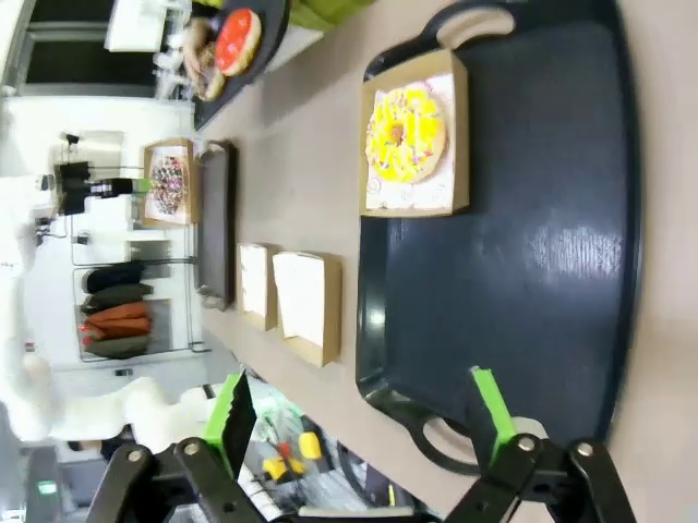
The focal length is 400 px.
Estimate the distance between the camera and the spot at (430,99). 0.325 metres.
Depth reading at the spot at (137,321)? 3.825 metres.
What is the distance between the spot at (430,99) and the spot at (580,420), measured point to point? 0.297 metres.
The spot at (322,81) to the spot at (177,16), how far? 2.929 metres.
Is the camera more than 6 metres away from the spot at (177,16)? No.
